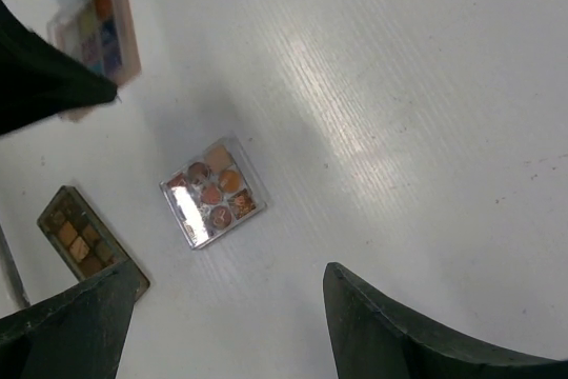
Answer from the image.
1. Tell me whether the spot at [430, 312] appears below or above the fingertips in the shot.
below
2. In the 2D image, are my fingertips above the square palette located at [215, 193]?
no
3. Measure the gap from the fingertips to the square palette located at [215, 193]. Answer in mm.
187
